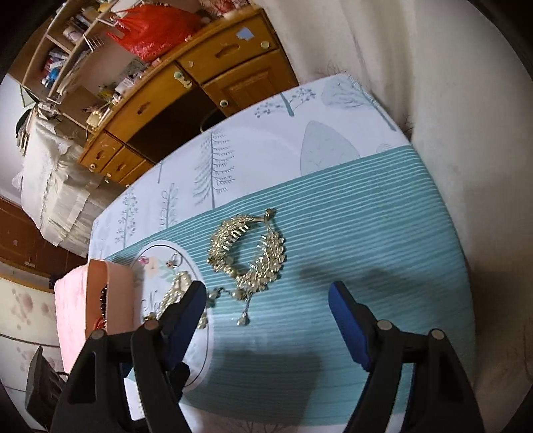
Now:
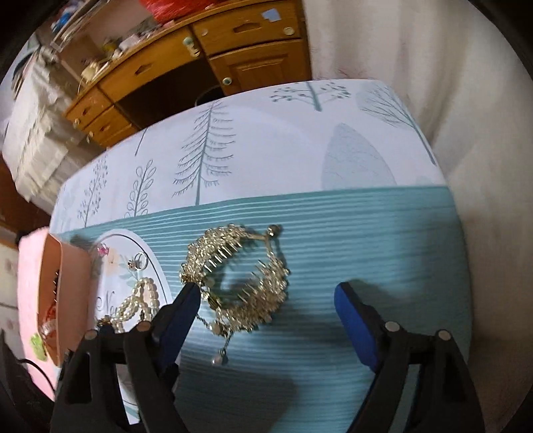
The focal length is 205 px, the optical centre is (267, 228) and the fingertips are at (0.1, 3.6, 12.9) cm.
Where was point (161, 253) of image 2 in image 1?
[191, 250]
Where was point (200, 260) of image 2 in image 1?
[219, 244]
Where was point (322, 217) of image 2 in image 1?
[304, 195]
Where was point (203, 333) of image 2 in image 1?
[229, 304]
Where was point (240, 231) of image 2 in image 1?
[245, 218]
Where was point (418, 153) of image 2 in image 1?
[379, 126]
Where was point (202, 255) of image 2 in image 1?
[220, 240]
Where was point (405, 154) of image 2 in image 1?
[367, 130]
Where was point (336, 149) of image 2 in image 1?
[309, 143]
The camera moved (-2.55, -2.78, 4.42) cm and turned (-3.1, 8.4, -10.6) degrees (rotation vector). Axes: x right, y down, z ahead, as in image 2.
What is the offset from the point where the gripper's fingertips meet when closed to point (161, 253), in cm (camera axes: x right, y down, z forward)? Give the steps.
Same point in image 1: (191, 250)
Lens distortion: too large to triangulate
Estimated depth: about 16.0 cm
Right of the camera: about -9.3 cm
Down from the camera: about 2.2 cm
Offset = (right, down, depth) - fingertips = (-9.3, 2.2, 16.0) - (0.1, 3.6, 12.9) = (-9.4, -1.4, 3.1) cm
Between the fingers? no
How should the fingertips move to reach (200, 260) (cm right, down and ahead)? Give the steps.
Same point in image 1: (219, 244)
Lens distortion: small
Without the rotation = (219, 244) rotated by (3.1, -8.4, 10.6) degrees = (185, 221)
Shift in y = 221 - 260 = -39 px
Pixels from centre = 221 - 228 = -7 px
Depth = (focal length * move down - pixels from centre * move ahead) / shift = (205 * (-2.78) - (-7) * 4.42) / (-39) = (-569.9 - (-30.94)) / (-39) = -538.96 / (-39) = 13.8 cm
Right of the camera: about -4.7 cm
Down from the camera: about 2.3 cm
Offset = (right, down, depth) - fingertips = (-4.7, 2.3, 13.8) - (0.1, 3.6, 12.9) = (-4.8, -1.3, 0.9) cm
Between the fingers? maybe
